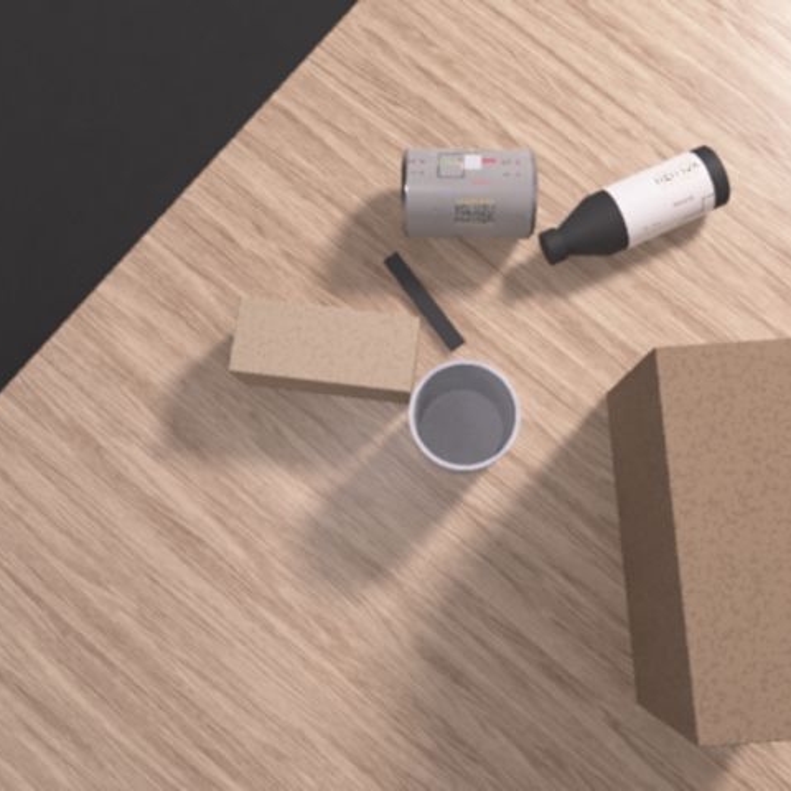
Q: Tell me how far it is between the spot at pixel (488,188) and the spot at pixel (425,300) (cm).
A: 11.2 centimeters
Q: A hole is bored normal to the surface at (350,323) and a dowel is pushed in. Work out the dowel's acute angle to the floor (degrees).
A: 90°
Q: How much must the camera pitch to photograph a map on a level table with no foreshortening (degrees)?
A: 10°
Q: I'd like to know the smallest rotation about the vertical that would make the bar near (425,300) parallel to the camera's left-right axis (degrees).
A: 54°
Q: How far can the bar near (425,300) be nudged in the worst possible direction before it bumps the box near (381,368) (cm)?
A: 1.3 centimeters
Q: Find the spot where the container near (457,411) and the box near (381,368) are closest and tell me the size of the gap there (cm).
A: 0.6 centimeters
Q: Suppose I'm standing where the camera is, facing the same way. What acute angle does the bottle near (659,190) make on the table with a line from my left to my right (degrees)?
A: 24°
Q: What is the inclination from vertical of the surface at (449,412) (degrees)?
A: 90°
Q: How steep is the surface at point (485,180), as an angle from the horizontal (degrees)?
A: 4°
